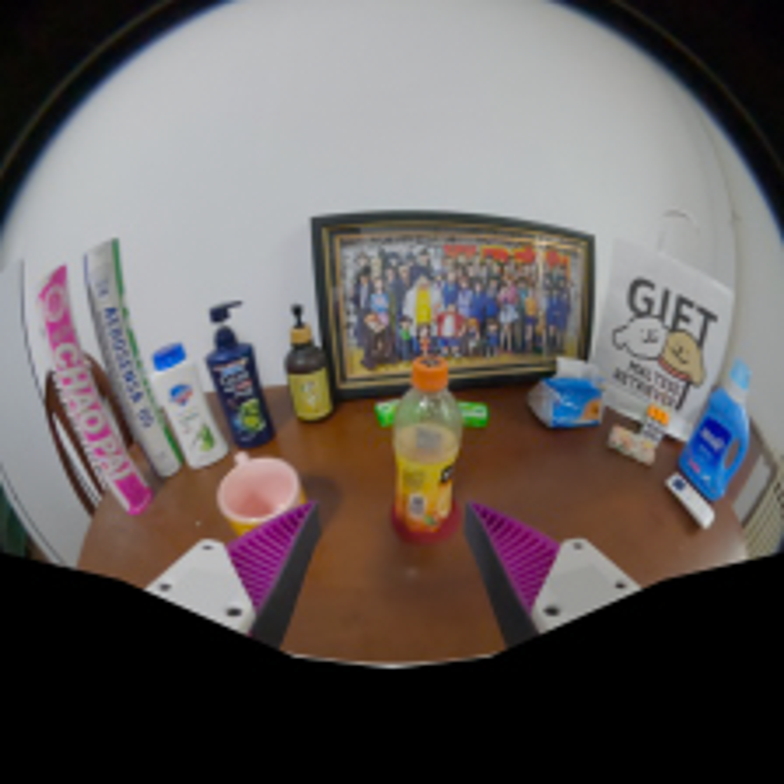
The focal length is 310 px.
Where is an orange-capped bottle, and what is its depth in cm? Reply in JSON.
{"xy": [428, 421], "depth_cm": 25.2}
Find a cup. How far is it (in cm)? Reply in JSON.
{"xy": [257, 491], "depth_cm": 33.6}
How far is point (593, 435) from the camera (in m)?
0.476
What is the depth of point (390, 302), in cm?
55.5
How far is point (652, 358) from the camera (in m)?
0.435
